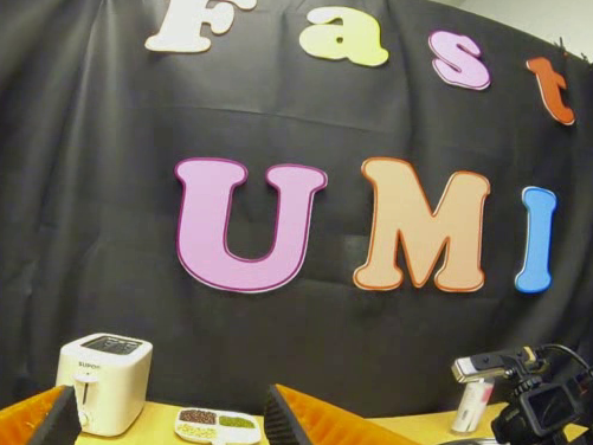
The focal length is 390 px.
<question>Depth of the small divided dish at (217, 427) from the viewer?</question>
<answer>Approximately 59.4 cm</answer>
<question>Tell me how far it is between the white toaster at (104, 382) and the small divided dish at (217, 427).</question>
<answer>Approximately 25.2 cm</answer>
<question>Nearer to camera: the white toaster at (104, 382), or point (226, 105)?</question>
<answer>The white toaster at (104, 382)</answer>
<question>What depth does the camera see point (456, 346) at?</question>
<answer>Approximately 83.2 cm</answer>
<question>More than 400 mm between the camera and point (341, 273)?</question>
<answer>Yes</answer>
